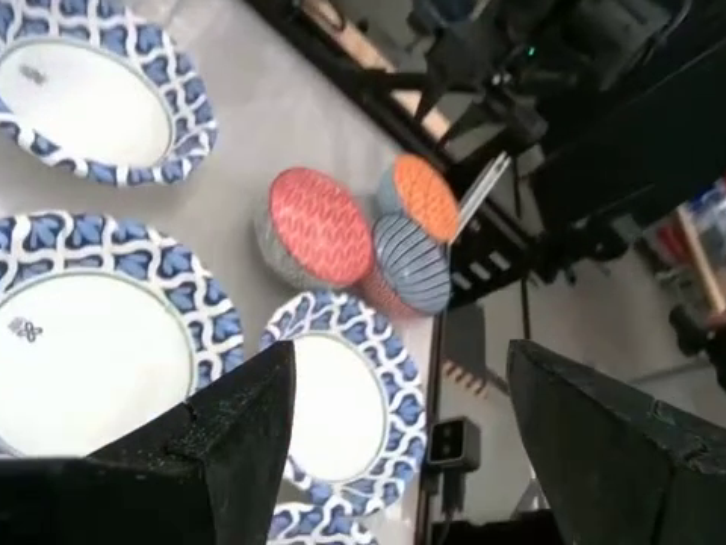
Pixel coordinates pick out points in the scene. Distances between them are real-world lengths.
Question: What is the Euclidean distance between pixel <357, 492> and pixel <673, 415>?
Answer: 35.5 centimetres

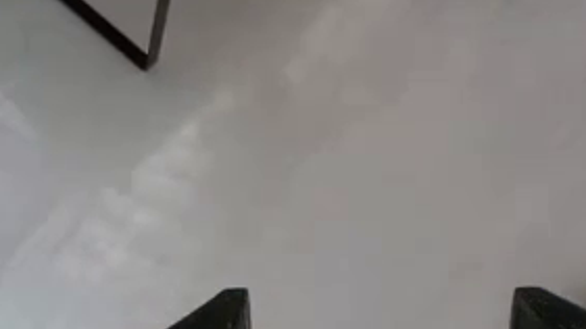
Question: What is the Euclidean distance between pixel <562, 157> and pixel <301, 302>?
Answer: 25.5 centimetres

